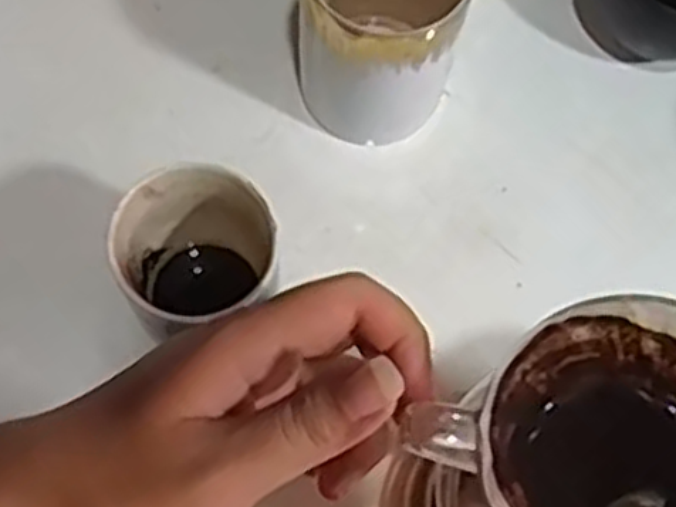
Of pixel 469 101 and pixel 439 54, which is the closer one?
pixel 439 54

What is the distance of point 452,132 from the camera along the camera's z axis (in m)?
0.497

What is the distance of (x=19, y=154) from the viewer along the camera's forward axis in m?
0.484

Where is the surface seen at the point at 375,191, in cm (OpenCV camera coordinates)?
(1.8, -3.0, 48.8)

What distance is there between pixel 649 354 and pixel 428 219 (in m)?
0.192

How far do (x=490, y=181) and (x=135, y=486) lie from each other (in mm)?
271

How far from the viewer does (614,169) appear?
50.0cm

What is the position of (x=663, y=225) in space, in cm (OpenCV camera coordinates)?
(15.9, -1.4, 49.2)

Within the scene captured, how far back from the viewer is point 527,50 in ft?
1.675

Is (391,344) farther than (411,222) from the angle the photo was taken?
No

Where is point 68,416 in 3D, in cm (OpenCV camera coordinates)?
(-8.3, 5.0, 30.4)

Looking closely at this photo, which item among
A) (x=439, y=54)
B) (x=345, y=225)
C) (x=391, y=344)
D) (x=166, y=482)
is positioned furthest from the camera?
(x=345, y=225)

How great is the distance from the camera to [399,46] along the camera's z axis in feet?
1.346

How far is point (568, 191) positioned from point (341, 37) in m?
0.147

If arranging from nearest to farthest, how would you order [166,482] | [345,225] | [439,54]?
[166,482]
[439,54]
[345,225]

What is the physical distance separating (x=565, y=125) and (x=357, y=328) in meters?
0.246

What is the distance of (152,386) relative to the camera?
0.942ft

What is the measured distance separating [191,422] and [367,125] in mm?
222

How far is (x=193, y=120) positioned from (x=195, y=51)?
3.7 centimetres

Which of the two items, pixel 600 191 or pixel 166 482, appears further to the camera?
pixel 600 191

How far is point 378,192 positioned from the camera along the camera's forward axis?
48.8 centimetres

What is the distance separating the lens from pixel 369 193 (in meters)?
0.488

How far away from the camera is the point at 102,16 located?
507mm
